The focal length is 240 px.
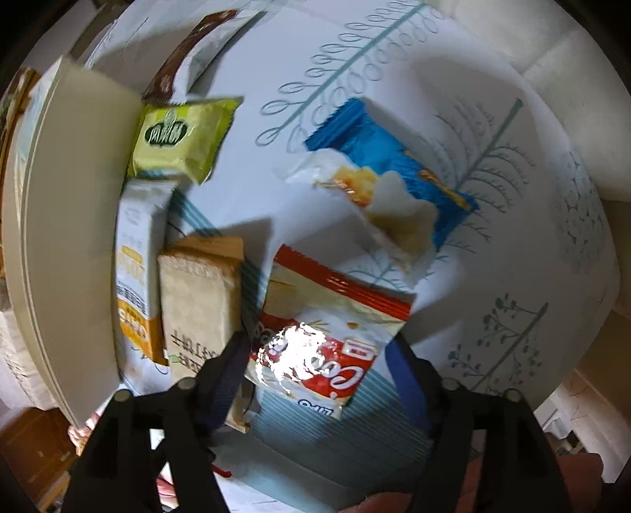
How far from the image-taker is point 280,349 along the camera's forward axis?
131mm

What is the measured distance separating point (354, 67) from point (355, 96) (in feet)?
0.073

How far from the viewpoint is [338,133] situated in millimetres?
100

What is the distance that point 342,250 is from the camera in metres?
0.129

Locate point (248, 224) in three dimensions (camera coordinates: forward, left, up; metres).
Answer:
(0.134, 0.039, 0.027)

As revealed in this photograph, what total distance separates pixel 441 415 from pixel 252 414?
157mm

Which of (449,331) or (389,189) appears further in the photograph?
(449,331)

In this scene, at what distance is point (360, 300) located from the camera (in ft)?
0.398

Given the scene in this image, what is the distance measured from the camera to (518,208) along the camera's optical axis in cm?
10.4

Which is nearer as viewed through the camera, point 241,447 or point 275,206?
point 275,206

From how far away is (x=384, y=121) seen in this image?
0.356 feet

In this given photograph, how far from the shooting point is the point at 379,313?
0.119 metres

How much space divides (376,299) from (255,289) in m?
0.070

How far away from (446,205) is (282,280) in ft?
0.294

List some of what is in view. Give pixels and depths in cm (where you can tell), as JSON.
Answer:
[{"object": "blue cracker packet", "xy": [379, 143], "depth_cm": 9.4}, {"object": "white storage bin", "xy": [67, 236]}, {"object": "tan packet", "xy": [201, 304], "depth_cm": 12.3}, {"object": "green packet", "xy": [183, 138], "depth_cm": 11.0}]

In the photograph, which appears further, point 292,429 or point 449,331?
point 292,429

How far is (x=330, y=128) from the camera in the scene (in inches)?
4.02

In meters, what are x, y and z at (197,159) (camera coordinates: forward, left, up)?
(0.116, 0.069, 0.064)
